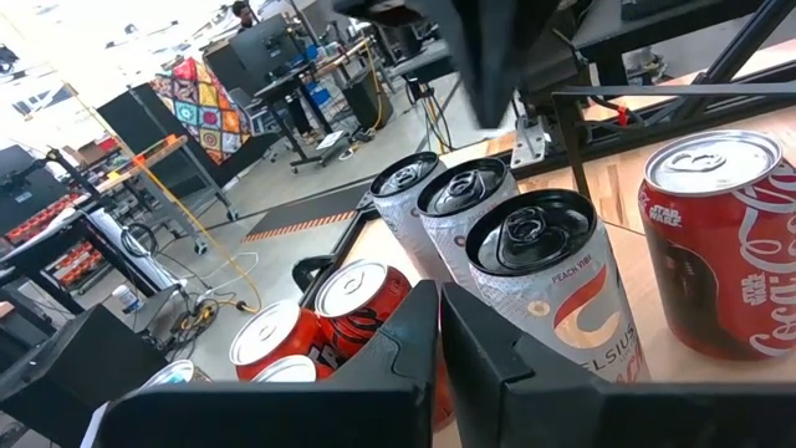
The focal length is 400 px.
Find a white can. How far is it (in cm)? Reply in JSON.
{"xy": [402, 181], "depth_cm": 27.7}
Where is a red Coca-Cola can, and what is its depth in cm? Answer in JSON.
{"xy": [717, 193], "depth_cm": 17.9}
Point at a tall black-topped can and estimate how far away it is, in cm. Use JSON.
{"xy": [540, 254], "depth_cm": 15.3}
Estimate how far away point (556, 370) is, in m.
0.061
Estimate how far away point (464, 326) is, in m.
0.078
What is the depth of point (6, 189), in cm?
246.9
